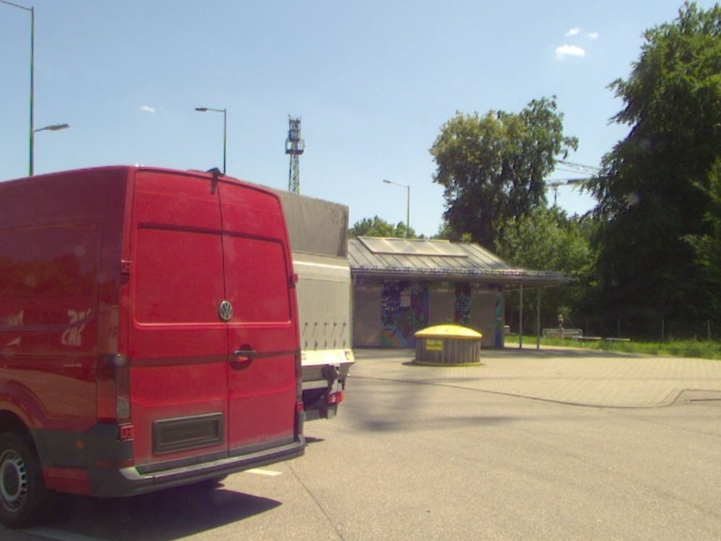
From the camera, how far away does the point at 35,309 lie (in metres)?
5.34

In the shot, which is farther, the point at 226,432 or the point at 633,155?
the point at 633,155

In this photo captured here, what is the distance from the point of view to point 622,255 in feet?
175

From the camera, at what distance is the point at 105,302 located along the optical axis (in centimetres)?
490

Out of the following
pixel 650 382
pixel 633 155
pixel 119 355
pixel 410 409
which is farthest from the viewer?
pixel 633 155

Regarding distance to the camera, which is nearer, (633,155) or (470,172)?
(633,155)

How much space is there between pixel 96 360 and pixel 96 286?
0.47 meters

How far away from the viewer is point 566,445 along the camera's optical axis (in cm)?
883

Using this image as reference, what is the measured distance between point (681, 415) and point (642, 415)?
0.62m

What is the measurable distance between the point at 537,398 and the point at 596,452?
18.7 ft

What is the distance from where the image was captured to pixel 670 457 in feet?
26.5

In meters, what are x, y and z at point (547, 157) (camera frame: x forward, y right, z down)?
(63.92, 15.70, -9.11)

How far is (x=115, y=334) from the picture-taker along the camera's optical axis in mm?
4838

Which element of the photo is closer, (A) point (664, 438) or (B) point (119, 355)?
(B) point (119, 355)

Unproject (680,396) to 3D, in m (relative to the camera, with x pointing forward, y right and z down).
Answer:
(14.49, 6.18, 2.35)

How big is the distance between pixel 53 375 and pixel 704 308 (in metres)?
50.2

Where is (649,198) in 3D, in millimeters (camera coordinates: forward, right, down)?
(52786, 20080, -4752)

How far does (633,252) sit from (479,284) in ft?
87.4

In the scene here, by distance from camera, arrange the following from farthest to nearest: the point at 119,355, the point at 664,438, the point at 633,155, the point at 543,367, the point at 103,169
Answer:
the point at 633,155 → the point at 543,367 → the point at 664,438 → the point at 103,169 → the point at 119,355

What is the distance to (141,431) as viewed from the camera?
486cm

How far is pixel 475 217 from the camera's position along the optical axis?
219ft

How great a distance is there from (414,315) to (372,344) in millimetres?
2063

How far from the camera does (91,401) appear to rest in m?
4.87
